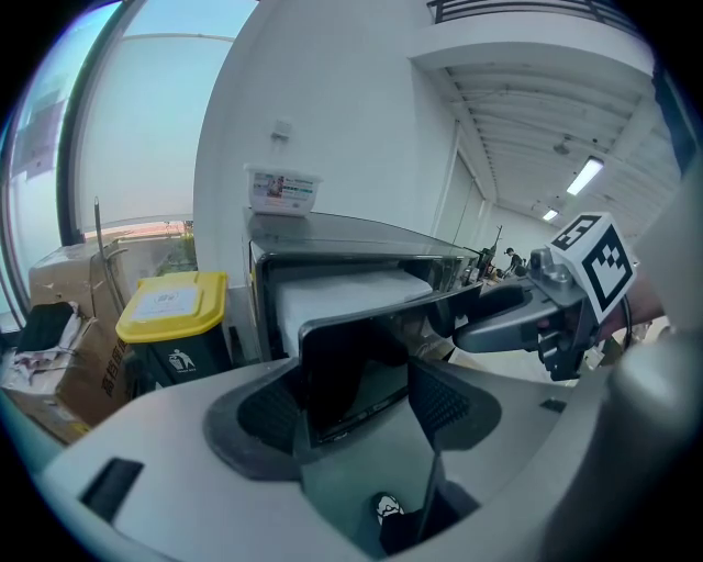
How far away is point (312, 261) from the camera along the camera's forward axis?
13.4 centimetres

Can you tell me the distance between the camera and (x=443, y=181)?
175.7cm

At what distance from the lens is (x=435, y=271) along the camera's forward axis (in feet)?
0.607

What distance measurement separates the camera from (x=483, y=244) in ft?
14.208

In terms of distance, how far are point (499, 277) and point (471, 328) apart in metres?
5.658

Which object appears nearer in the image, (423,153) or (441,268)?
(441,268)

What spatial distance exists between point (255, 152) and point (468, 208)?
4.158m

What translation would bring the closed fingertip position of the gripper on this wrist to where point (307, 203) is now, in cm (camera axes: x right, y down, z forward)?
(-11.0, -21.6, 22.1)

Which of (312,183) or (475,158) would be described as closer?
(312,183)

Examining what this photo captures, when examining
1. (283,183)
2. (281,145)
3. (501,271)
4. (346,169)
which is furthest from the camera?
(501,271)

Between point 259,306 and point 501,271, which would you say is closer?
point 259,306

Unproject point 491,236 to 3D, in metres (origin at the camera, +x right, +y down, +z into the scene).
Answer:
(4.257, -1.324, 4.195)

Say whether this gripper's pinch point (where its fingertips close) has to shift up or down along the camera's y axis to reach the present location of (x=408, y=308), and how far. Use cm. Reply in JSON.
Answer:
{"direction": "up", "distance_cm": 3.6}

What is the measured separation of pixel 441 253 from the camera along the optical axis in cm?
18.8

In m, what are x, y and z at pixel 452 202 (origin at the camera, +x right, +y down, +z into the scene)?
(1.698, -1.338, 2.490)

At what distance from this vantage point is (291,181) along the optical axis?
0.955ft

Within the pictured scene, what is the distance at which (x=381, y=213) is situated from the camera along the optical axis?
1291 millimetres

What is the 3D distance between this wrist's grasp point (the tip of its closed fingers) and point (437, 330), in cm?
5.5

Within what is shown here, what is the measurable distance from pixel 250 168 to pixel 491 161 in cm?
426.1

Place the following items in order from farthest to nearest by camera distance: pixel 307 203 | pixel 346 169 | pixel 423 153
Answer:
1. pixel 423 153
2. pixel 346 169
3. pixel 307 203

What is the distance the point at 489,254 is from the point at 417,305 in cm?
420.8

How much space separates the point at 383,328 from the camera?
0.283 feet

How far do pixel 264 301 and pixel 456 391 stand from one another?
5.32 inches

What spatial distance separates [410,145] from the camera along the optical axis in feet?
3.800

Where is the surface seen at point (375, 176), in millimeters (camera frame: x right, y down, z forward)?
(150, -751, 1086)

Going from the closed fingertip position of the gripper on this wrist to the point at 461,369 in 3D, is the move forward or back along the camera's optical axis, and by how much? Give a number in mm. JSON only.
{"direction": "back", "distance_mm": 46}

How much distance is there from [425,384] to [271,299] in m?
0.126
